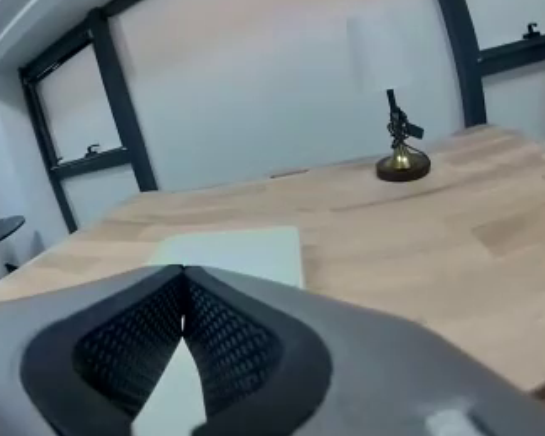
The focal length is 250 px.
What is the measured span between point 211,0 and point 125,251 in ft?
3.609

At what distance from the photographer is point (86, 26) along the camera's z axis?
33.69 inches

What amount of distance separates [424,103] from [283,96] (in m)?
0.606

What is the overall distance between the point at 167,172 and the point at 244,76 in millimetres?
669

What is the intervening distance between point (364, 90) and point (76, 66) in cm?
155.4

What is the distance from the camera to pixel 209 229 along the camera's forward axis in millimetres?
585

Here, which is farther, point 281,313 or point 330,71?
point 330,71

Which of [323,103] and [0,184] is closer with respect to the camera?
[323,103]

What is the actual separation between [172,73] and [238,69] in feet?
1.124

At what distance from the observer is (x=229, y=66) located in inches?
38.98

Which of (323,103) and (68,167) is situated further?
(68,167)

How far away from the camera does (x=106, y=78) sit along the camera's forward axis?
996 millimetres

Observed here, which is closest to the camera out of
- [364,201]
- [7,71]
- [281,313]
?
[281,313]

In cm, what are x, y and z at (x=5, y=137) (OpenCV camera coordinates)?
(-169.3, -41.6, 100.1)

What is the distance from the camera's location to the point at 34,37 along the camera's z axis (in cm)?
75.2

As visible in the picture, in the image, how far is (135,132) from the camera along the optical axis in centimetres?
115.9

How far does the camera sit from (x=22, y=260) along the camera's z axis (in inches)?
59.89

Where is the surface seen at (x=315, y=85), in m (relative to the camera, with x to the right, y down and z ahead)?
(0.206, -0.538, 0.999)

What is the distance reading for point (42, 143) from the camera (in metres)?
1.262

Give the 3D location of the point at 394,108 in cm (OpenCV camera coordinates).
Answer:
(29.0, -22.8, 55.2)

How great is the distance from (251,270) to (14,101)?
1968 millimetres

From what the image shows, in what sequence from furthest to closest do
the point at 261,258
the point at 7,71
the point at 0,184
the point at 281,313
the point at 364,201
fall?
the point at 0,184, the point at 7,71, the point at 364,201, the point at 261,258, the point at 281,313

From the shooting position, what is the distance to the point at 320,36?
2.956 ft
